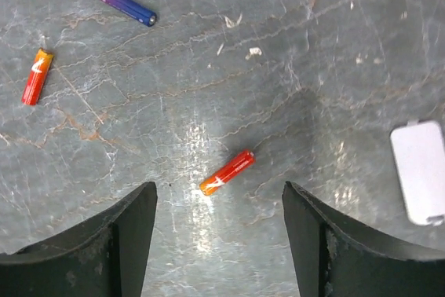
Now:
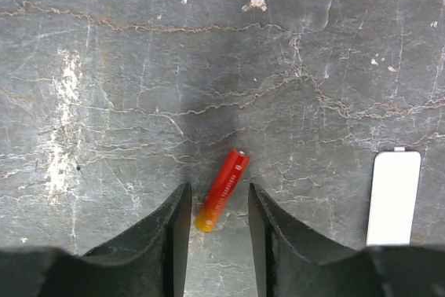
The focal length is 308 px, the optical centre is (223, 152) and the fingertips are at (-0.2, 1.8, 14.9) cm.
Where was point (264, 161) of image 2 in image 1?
[292, 157]
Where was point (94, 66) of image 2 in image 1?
[167, 120]
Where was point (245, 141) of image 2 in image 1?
[272, 145]
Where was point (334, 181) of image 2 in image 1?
[358, 163]
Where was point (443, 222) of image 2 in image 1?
out of view
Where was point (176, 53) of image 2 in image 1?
[211, 99]
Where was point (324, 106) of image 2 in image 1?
[327, 105]
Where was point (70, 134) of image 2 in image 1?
[162, 164]
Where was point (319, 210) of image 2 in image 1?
[352, 189]
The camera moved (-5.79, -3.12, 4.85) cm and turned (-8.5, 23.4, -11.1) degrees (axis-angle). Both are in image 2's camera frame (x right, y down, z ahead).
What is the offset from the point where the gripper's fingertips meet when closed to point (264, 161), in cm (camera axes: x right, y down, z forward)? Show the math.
Same point in image 1: (292, 157)
Lens distortion: small
Corrected for the turn = (292, 157) rotated by (8.5, -23.4, 11.1) degrees = (167, 112)
Parallax in x = 167 - 264 = -97 px
Pixels from centre = 167 - 223 = -56 px
Depth = (focal length × move right - pixels from centre × move ahead) / parallax = (308 × (-5.79) - (-56) × 4.85) / (-97) = (-1783.32 - (-271.6)) / (-97) = -1511.72 / (-97) = 15.6 cm
Right of the camera = (x - centre x) × depth / focal length = (264 - 223) × 15.6 / 308 = 2.1 cm
Down from the camera = (y - centre y) × depth / focal length = (161 - 152) × 15.6 / 308 = 0.5 cm
Offset = (right, down, depth) - fingertips = (2.1, 0.5, 15.6) - (-0.2, 1.8, 14.9) = (2.3, -1.3, 0.7) cm
If I closed now, would that point be between the fingertips? maybe
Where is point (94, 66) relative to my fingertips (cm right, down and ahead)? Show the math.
Same point in image 1: (167, 120)
Lens distortion: small
Corrected for the turn = (167, 120) rotated by (8.5, -23.4, 11.1) degrees = (28, 36)
Parallax in x = 28 - 94 = -66 px
Pixels from centre = 28 - 223 = -195 px
Depth = (focal length × move right - pixels from centre × move ahead) / parallax = (308 × (-5.79) - (-195) × 4.85) / (-66) = (-1783.32 - (-945.75)) / (-66) = -837.57 / (-66) = 12.7 cm
Right of the camera = (x - centre x) × depth / focal length = (94 - 223) × 12.7 / 308 = -5.3 cm
Down from the camera = (y - centre y) × depth / focal length = (66 - 152) × 12.7 / 308 = -3.5 cm
Offset = (right, down, depth) - fingertips = (-5.3, -3.5, 12.7) - (-0.2, 1.8, 14.9) = (-5.1, -5.3, -2.2) cm
If I closed now, would that point be between the fingertips? no
